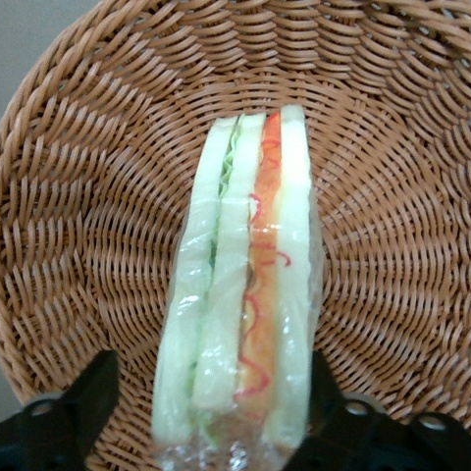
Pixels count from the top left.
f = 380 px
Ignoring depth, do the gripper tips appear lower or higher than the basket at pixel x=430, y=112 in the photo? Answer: The gripper tips are lower in the photo.
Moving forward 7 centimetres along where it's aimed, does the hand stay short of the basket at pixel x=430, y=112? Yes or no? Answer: No
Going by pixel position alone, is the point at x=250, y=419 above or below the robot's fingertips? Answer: In the picture, the point at x=250, y=419 is below the robot's fingertips.
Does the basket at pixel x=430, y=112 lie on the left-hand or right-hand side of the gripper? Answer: Right, no doubt.
